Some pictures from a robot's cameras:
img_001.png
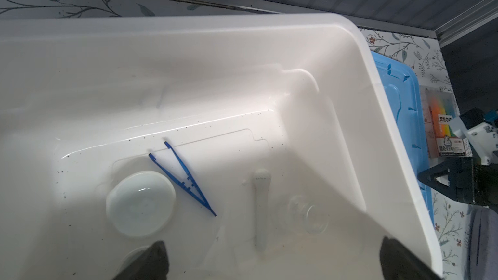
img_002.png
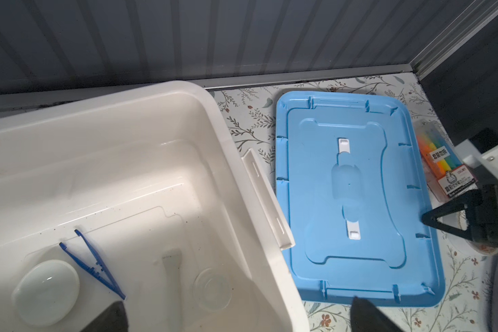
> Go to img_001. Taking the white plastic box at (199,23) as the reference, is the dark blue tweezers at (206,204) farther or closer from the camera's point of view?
Farther
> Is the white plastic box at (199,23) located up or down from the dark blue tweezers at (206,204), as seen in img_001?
Up
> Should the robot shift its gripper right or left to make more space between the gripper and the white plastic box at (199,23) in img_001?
Right
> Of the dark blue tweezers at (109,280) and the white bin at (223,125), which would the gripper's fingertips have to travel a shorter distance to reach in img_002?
The white bin
